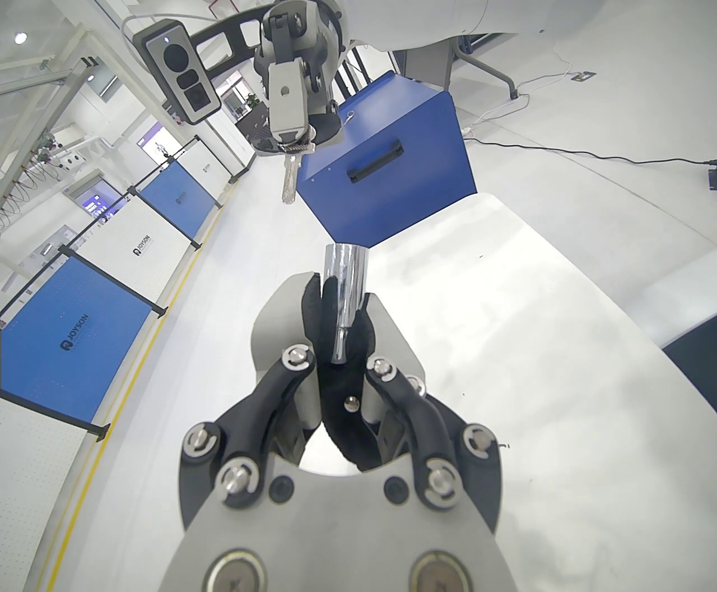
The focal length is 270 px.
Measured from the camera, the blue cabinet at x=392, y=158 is 621mm away.
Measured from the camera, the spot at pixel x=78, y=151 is 4349mm away.
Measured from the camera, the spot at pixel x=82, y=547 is 1500mm away.
